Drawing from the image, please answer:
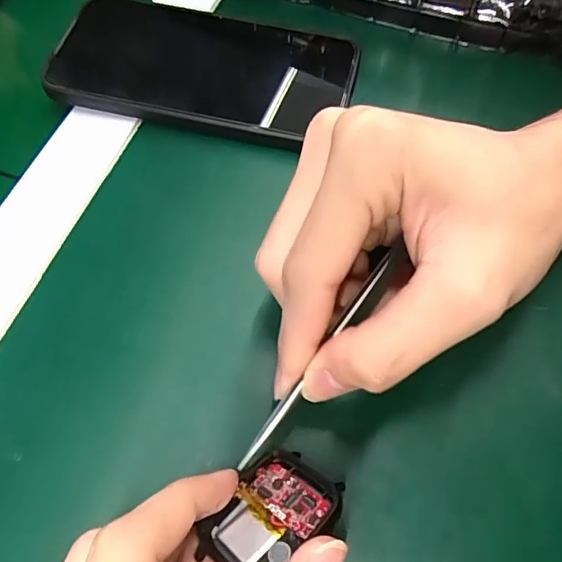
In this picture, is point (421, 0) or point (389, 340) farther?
point (421, 0)

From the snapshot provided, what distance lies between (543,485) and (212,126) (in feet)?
0.71

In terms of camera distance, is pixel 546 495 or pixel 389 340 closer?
pixel 389 340

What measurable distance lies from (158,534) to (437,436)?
0.370ft

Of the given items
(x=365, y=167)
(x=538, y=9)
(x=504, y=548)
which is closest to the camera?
(x=365, y=167)

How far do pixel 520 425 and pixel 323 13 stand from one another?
10.26 inches

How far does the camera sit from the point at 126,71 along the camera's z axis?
0.26m

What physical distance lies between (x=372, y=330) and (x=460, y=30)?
0.711 ft

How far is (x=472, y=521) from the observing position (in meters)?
0.18

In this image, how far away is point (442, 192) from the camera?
15.1 cm

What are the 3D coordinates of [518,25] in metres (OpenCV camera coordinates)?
(0.131, -0.141, 0.266)

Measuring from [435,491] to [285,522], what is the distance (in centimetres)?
6.2

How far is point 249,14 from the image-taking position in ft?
1.05

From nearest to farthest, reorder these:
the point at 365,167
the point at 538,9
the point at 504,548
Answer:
the point at 365,167
the point at 504,548
the point at 538,9

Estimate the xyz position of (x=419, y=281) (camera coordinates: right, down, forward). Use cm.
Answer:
(4.4, 0.0, 15.2)

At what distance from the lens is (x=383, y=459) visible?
0.19m

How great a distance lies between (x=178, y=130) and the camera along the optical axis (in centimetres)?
25.7

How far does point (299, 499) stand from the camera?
16.8 centimetres

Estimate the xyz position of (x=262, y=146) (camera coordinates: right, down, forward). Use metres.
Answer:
(-0.009, -0.070, 0.253)

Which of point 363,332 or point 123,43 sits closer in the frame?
point 363,332

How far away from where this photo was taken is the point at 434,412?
0.20 metres

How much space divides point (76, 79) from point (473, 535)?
0.28m

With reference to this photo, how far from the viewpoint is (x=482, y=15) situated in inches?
10.58
